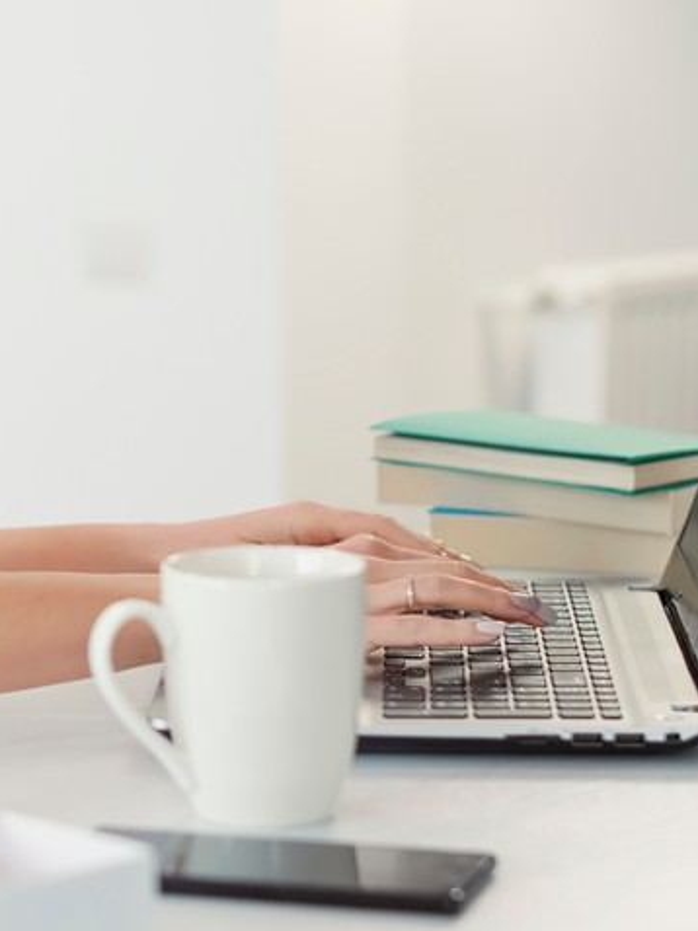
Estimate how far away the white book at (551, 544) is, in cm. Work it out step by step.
Edges: (430, 535), (667, 561)
Physical size ≈ 17.1 cm
Apparent size = √((667 − 430)² + (561 − 535)²) = 238 px
Focal length ≈ 2040 px
Distance = focal length × physical size / apparent size = 2040 × 17.1 / 238 = 146.6 cm
